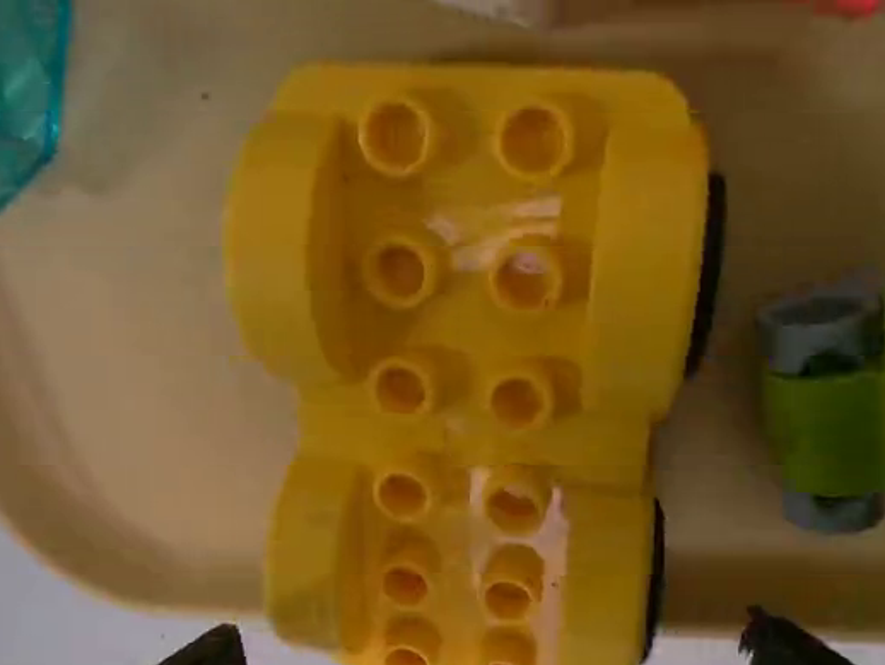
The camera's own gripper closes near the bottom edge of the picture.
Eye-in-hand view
Prompt: Relative to the gripper, where exactly is the tray at (111, 414): left/right, above/below, ahead/behind, in meters?
Response: left 0.078 m, up 0.015 m, forward 0.050 m

